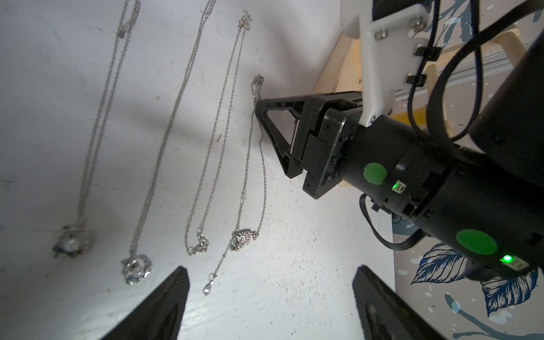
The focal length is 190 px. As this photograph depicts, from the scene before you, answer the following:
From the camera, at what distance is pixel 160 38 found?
0.448 feet

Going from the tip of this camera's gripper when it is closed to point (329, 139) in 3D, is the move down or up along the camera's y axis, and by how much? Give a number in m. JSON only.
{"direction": "up", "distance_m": 0.067}

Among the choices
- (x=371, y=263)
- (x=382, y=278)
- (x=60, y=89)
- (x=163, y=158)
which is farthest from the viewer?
(x=382, y=278)

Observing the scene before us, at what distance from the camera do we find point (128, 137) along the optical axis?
117mm

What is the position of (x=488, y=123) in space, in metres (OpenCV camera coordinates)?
(0.102, -0.019, 0.090)

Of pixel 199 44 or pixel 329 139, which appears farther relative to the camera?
pixel 199 44

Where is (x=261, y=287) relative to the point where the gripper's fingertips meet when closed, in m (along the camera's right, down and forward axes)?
(-0.009, 0.061, 0.091)

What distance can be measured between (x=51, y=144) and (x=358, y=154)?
0.578ft

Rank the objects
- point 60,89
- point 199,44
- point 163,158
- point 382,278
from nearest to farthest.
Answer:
point 60,89
point 163,158
point 199,44
point 382,278

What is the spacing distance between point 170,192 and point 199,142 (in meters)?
0.042

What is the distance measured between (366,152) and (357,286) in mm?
79

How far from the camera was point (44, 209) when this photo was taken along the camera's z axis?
91 millimetres

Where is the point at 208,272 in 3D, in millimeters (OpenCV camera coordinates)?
(-48, 78, 148)

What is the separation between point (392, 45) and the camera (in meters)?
0.122

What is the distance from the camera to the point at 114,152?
11.2 centimetres

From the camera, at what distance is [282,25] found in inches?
9.95

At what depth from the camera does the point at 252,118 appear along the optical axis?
0.647 ft

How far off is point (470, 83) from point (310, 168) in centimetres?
83.9

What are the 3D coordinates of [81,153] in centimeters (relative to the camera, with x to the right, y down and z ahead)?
(-10.1, -0.6, 10.2)

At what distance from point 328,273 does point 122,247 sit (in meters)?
0.267

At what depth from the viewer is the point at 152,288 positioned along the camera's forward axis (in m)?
0.120

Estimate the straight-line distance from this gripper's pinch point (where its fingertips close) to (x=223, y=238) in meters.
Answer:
0.076

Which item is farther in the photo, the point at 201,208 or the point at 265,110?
the point at 265,110

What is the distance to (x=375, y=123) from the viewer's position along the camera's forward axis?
13.6cm

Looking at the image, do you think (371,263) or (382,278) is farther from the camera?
(382,278)

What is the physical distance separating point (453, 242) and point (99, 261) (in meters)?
0.200

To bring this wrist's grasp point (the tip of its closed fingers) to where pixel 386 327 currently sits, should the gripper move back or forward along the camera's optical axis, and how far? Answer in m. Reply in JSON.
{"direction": "back", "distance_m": 0.023}
